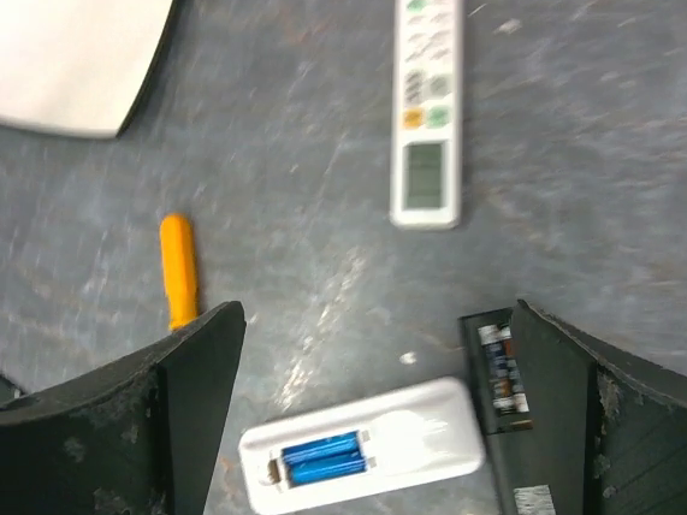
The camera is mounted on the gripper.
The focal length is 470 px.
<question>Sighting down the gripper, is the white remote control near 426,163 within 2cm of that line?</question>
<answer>nope</answer>
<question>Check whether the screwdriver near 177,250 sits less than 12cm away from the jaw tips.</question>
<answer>nope</answer>
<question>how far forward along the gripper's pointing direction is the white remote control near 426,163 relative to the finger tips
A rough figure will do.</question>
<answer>That'd be 12cm.</answer>
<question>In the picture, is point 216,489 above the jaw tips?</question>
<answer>Nope.</answer>
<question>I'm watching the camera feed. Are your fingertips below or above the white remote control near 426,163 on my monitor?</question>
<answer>The fingertips appear below the white remote control near 426,163 in the shot.</answer>
